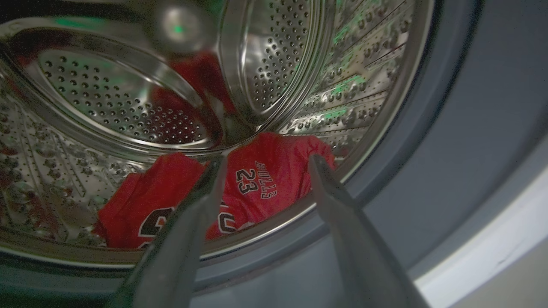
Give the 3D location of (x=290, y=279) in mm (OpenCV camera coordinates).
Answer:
(14, 106, 167)

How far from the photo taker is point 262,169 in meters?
0.331

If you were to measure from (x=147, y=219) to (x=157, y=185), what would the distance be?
0.057 metres

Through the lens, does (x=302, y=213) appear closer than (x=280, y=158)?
Yes

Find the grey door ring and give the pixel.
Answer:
(450,128)

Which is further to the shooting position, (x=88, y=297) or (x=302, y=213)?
(x=302, y=213)

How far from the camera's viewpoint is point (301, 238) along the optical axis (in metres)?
0.192

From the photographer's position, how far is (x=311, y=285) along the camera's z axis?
0.514 feet

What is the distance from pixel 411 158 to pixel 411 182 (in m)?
0.017

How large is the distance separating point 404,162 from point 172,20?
394 mm

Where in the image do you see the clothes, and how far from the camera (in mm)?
[265,183], 310 mm

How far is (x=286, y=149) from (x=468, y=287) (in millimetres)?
258

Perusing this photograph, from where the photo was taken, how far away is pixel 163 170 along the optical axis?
1.113 feet

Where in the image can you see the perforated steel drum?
(120,102)

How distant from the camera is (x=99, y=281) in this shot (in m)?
0.150

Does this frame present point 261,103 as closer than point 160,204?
No

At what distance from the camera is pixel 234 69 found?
0.416 metres

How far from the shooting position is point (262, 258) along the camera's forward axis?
0.191 m

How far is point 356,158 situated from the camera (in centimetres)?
18.9

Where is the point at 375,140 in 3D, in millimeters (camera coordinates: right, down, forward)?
(85, -5, 173)
